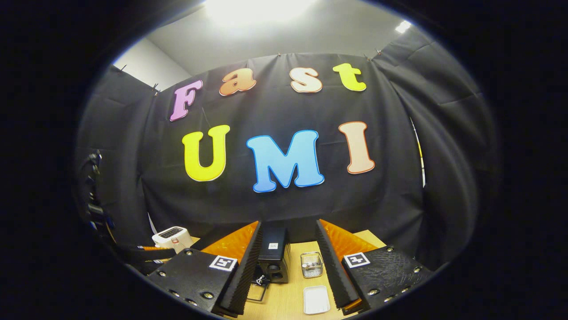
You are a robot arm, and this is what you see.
Question: Depth estimate for the point at column 220, row 174, please. Give it in cm. Roughly is fine.
Answer: That's 67 cm.

Question: Could you estimate how far the point at column 336, row 59 is from the camera, in cm? Roughly is fine.
Answer: Looks like 71 cm.

Question: Guess how far the point at column 312, row 210 is from the lens. Give it in cm. Roughly is fine.
Answer: Around 66 cm.

Question: What's the depth of the point at column 309, row 201 in this frame, in cm? Roughly is fine.
Answer: 66 cm from the camera.

